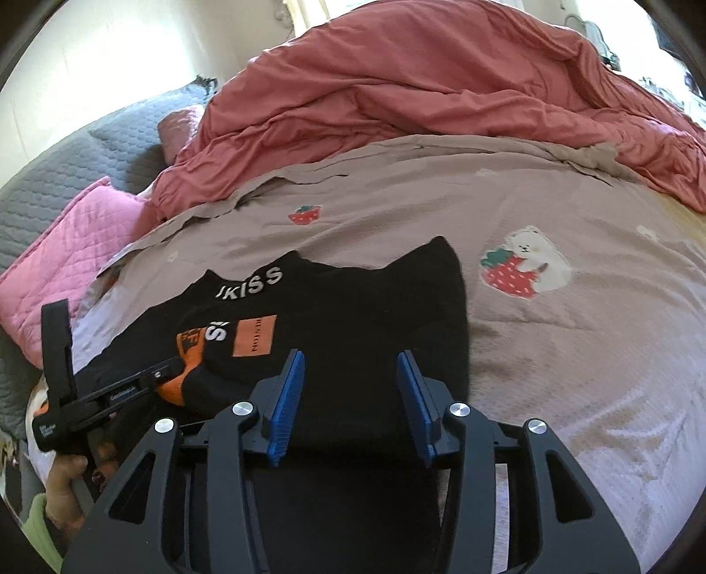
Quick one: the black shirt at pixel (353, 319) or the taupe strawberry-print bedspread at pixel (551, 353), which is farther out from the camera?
the black shirt
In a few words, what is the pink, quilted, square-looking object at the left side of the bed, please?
A pink pillow
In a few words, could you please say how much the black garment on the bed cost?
Sorry, the photo can't show that.
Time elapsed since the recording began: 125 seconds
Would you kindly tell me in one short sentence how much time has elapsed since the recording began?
125 seconds have elapsed since the recording began.
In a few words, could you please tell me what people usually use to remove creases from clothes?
A clothes iron
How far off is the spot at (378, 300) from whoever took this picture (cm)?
22.1 cm
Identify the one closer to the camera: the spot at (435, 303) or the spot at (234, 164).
the spot at (435, 303)
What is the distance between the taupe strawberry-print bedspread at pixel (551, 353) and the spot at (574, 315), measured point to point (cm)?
4.4 cm
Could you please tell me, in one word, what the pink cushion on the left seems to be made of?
Fabric
